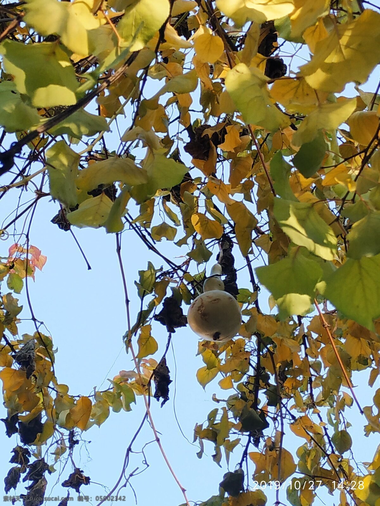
Given 0.89 m, is the dried black leaf at column 228, row 265 nearer the camera than that?
no
Which is further into the scene, the green leaf at column 111, row 173 or the twig at column 337, row 354?
It's the twig.
Does the spot at column 305, row 146 lie beyond 0.39 m of the camera?
yes
Does the yellow leaf at column 254, row 97 or the hanging gourd sit farther from the camera?
The hanging gourd is the farther one.
